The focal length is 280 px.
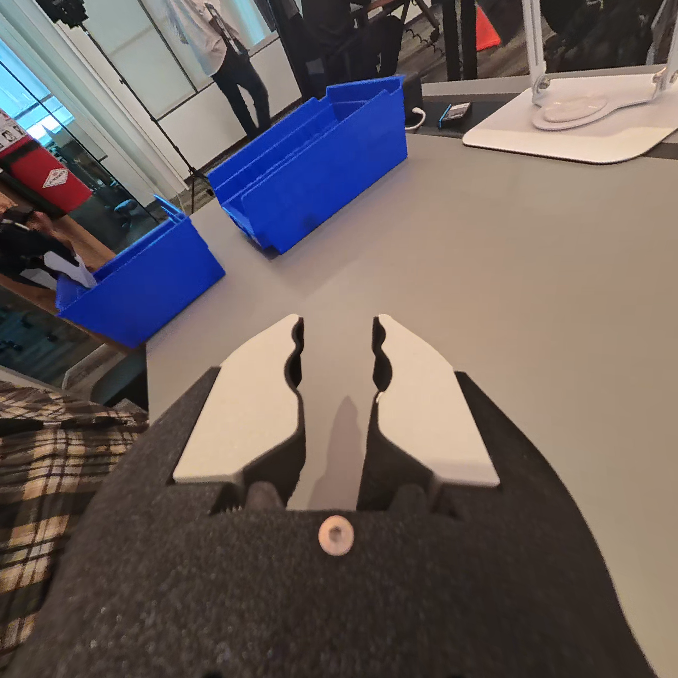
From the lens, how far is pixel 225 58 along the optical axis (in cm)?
253.3

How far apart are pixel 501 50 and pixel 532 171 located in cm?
351.9

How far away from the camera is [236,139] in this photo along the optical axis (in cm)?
439.0

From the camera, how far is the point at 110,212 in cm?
240.9

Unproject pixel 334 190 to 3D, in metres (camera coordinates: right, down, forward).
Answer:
(-0.007, -0.223, 0.426)

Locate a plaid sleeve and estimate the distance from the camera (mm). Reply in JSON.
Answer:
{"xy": [47, 458], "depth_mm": 295}

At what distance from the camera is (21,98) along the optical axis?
3.237 metres

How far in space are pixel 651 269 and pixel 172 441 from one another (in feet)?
1.051

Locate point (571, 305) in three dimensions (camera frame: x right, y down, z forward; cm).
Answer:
(18.1, -2.6, 22.2)

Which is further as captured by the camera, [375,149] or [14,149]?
[14,149]

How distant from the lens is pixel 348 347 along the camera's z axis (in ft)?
0.932

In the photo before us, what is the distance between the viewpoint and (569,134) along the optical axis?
335 millimetres

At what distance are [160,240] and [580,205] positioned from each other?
1.597 feet

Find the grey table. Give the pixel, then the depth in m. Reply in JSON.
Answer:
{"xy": [513, 293], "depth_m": 0.247}

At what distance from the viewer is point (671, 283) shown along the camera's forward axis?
0.203m

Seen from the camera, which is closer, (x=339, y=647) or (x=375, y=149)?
(x=339, y=647)

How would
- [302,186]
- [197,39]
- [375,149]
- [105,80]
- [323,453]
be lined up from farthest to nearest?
[105,80]
[197,39]
[375,149]
[302,186]
[323,453]

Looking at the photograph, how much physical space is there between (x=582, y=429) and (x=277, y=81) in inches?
224.15

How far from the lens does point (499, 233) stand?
0.964ft
